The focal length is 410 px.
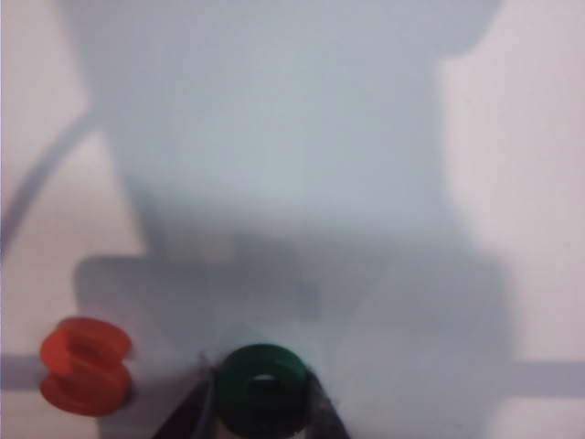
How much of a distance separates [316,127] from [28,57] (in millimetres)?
57

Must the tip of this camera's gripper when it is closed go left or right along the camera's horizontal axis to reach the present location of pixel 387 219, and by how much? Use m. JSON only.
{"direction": "right", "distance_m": 0.028}

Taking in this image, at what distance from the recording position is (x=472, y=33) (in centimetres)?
7.9

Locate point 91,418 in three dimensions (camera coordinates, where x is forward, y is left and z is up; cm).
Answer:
(10.6, 5.2, -5.1)

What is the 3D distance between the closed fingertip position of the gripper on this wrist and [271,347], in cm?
0.8

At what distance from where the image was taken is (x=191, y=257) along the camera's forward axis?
9.3 cm

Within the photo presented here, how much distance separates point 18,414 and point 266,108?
10.0 centimetres

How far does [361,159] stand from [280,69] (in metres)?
0.024

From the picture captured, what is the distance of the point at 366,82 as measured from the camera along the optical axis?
3.21 inches

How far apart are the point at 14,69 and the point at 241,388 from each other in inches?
3.20

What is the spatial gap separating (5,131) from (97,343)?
49 millimetres

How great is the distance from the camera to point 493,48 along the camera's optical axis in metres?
0.080

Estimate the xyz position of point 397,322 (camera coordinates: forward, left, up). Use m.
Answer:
(0.098, -0.023, -0.024)

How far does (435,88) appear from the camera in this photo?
0.269 ft

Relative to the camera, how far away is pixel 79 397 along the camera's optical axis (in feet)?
0.325

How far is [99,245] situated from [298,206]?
45 mm

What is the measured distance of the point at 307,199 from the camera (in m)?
0.089

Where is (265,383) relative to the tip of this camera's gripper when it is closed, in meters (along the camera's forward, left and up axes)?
(0.000, -0.001, -0.001)

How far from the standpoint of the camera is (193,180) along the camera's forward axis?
87mm

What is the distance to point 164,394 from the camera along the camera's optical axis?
0.104m

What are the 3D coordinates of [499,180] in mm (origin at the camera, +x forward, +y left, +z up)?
(87, -42, 8)
